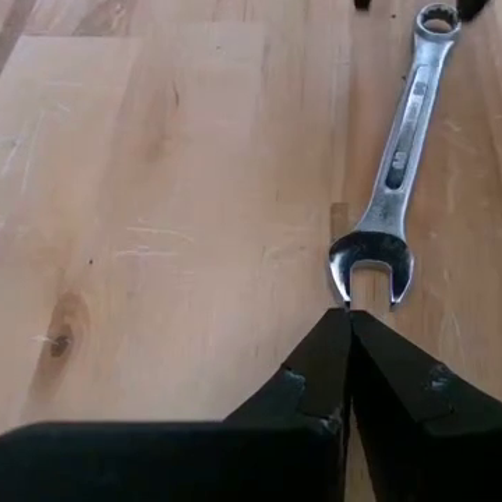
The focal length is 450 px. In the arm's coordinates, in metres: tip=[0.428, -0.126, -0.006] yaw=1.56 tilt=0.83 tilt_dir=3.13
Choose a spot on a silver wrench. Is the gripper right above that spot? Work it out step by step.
Silver wrench: at (398, 154)
Where the gripper would land: (350, 338)
Offset right in the picture ≈ 0.017 m
Offset up in the picture ≈ 0.055 m
Picture right, in the arm's axes = (cos(yaw), sin(yaw)) = (cos(1.56), sin(1.56)) = (0.011, 1.000)
Picture up, in the arm's axes = (-sin(yaw), cos(yaw)) = (-1.000, 0.011)
Move = offset right * picture right + offset up * picture up = 0.017 * (0.011, 1.000) + 0.055 * (-1.000, 0.011) = (-0.055, 0.018) m
Target = tip + move = (0.428, -0.126) + (-0.055, 0.018) = (0.373, -0.108) m
Distance to move = sqrt((-0.055)^2 + 0.018^2) = 0.058 m
Lined up (within 0.02 m)? 0.058 >= 0.02, so no
